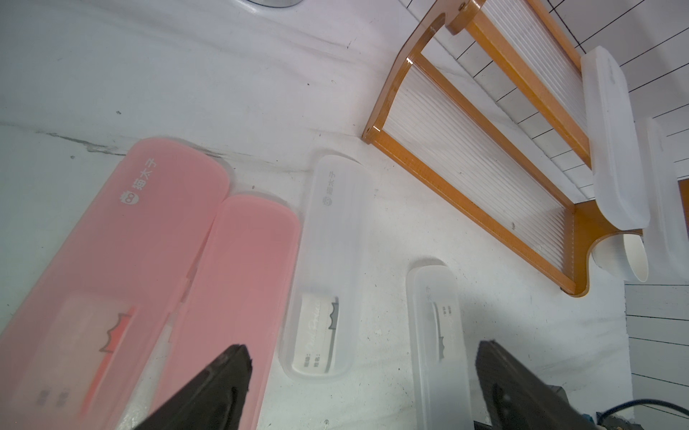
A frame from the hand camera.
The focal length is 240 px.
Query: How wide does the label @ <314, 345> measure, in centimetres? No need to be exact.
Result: Probably around 4 cm.
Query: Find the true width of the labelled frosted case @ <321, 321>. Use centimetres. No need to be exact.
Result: Looks like 7 cm.
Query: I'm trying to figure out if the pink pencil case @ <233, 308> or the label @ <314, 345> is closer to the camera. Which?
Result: The pink pencil case is in front.
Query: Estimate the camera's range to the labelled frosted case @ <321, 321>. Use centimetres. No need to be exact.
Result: 25 cm from the camera.
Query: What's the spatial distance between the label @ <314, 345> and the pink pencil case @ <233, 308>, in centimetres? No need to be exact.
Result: Approximately 9 cm.
